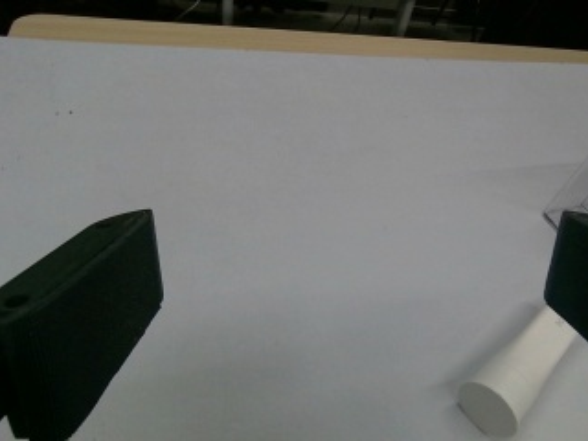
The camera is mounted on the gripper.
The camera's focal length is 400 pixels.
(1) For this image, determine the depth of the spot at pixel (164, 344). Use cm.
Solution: 18.3 cm
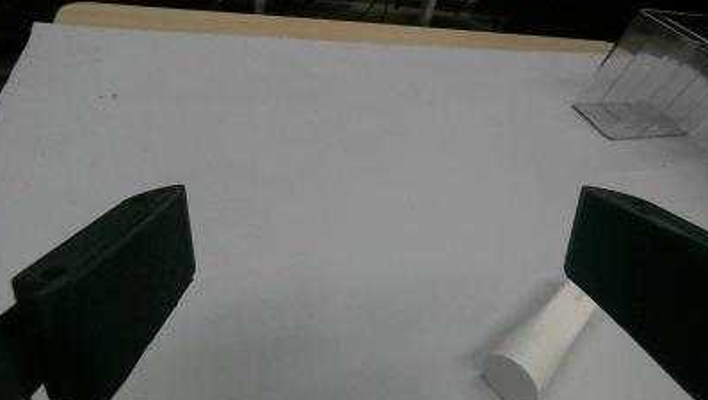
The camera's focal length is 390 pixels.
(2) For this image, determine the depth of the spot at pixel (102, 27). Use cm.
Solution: 33.2 cm
